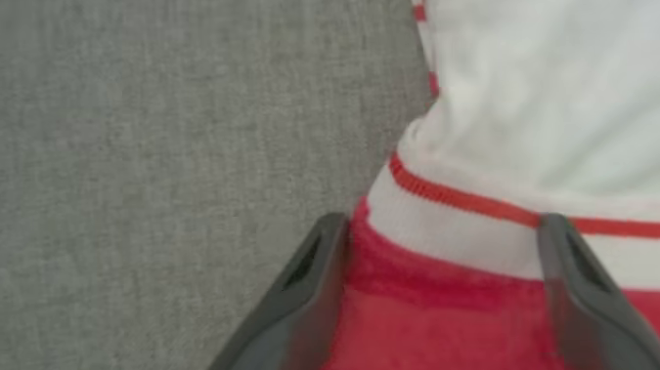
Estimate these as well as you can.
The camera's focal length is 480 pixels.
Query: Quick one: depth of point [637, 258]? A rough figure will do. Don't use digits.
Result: Nine centimetres
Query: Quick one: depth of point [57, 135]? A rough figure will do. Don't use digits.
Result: Twelve centimetres
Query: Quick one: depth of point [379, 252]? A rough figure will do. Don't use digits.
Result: Ten centimetres
